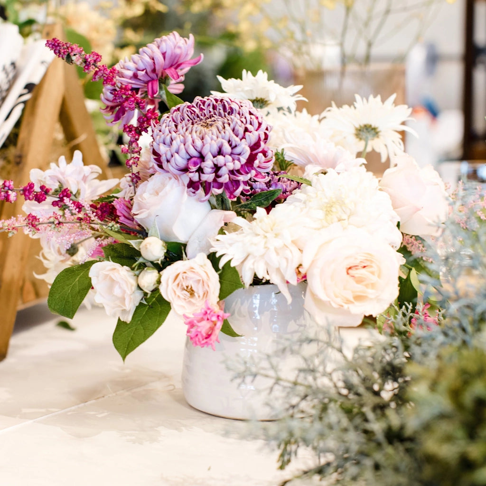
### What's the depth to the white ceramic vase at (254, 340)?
about 33.9 in

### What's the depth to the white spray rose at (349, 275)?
about 31.0 in

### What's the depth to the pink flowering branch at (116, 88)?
about 34.3 in

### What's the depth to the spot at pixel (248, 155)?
about 31.3 in

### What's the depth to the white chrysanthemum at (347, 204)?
about 31.7 in

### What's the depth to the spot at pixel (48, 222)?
about 33.7 in

